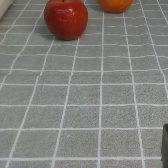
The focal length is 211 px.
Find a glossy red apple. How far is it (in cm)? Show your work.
Position in the image: (65, 18)
Edge pixels: (44, 20), (88, 20)
Size in the image = 88 − 44 = 44 px
Real size ≈ 8.2 cm
Distance = focal length × real size ÷ size in the image = 211 × 8.2 ÷ 44 = 39.3 cm
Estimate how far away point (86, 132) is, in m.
0.266
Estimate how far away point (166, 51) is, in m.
0.405
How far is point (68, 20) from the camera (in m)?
0.389
